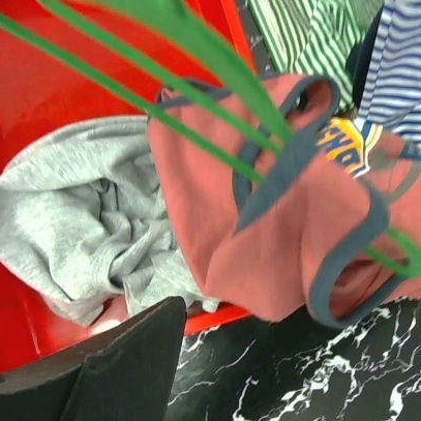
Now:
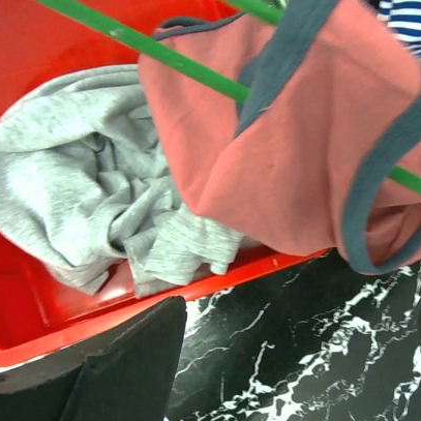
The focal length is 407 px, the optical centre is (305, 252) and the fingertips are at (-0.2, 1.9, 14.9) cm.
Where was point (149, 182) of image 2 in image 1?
[148, 223]
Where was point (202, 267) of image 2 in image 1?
[194, 304]
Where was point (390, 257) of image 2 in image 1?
[357, 308]
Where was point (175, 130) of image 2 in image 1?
[178, 196]
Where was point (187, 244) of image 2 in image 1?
[182, 283]
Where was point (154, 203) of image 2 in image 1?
[153, 243]
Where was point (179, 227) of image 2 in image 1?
[176, 266]
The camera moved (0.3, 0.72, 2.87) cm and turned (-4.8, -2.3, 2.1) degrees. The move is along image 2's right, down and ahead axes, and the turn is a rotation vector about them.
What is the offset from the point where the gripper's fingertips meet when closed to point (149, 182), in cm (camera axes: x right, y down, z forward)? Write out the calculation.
Match in image 1: (148, 223)
Lens distortion: small
Corrected for the turn = (148, 223) rotated by (4.8, 2.3, -2.1) degrees = (164, 195)
Shift in x = 164 − 149 = 15 px
Pixels from centre = 164 − 305 = -141 px
Depth = (focal length × move right − pixels from centre × move ahead) / shift = (407 × 0.3 − (-141) × 2.87) / 15 = (122.1 − (-404.67)) / 15 = 526.77 / 15 = 35.1 cm
Right of the camera = (x − centre x) × depth / focal length = (149 − 305) × 35.1 / 407 = -13.5 cm
Down from the camera = (y − centre y) × depth / focal length = (182 − 252) × 35.1 / 407 = -6.0 cm
Offset = (right, down, depth) − fingertips = (-13.5, -6.0, 35.1) − (-0.2, 1.9, 14.9) = (-13.3, -7.9, 20.2) cm
Would closing now pinch that exact spot? no
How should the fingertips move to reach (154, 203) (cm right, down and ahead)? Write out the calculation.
Match in image 1: (153, 243)
Lens distortion: small
Corrected for the turn = (153, 243) rotated by (4.8, 2.3, -2.1) degrees = (170, 214)
Shift in x = 170 − 154 = 16 px
Pixels from centre = 170 − 305 = -135 px
Depth = (focal length × move right − pixels from centre × move ahead) / shift = (407 × 0.3 − (-135) × 2.87) / 16 = (122.1 − (-387.45)) / 16 = 509.55 / 16 = 31.8 cm
Right of the camera = (x − centre x) × depth / focal length = (154 − 305) × 31.8 / 407 = -11.8 cm
Down from the camera = (y − centre y) × depth / focal length = (203 − 252) × 31.8 / 407 = -3.8 cm
Offset = (right, down, depth) − fingertips = (-11.8, -3.8, 31.8) − (-0.2, 1.9, 14.9) = (-11.6, -5.7, 16.9) cm
Would closing now pinch that exact spot? no
